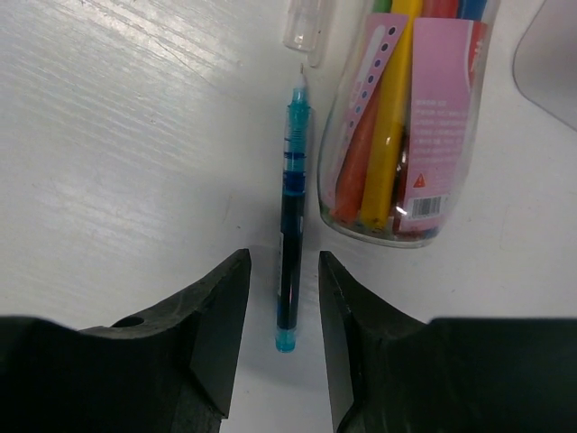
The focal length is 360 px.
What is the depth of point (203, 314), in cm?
8.2
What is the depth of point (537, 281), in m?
0.18
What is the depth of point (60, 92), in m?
0.12
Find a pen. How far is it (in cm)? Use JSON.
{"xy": [299, 110], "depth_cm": 13.1}
